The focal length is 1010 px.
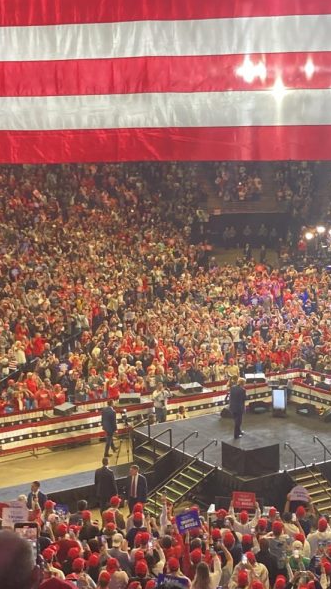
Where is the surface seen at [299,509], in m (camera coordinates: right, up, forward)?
(2.17, -3.48, 16.00)

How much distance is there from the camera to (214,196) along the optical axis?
41.9 m

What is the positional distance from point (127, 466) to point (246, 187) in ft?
72.9

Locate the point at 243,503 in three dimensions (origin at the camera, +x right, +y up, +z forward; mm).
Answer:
(1202, -3231, 15343)

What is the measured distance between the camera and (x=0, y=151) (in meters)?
8.89

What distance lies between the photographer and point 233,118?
8450 mm

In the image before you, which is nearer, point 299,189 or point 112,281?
point 112,281

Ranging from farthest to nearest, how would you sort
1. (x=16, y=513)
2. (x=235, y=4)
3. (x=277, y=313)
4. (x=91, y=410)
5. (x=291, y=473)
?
(x=277, y=313)
(x=91, y=410)
(x=291, y=473)
(x=16, y=513)
(x=235, y=4)

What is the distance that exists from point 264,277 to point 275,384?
30.8ft

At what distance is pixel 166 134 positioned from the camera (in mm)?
8584

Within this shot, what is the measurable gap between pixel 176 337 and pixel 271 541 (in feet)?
47.7

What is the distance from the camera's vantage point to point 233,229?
1605 inches

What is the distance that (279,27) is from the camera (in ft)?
27.2

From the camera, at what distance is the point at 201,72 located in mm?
8448

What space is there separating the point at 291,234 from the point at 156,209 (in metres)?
5.70

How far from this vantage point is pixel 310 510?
17094 mm

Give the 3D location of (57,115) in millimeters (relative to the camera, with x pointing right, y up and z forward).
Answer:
(-902, 1496, 8674)

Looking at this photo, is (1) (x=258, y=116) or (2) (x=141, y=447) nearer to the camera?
(1) (x=258, y=116)

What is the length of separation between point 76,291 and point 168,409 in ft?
20.7

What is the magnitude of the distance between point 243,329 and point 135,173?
1345 cm

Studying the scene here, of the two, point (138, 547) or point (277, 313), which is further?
point (277, 313)

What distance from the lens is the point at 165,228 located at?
38096 mm

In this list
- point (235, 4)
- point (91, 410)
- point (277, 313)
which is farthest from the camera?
point (277, 313)
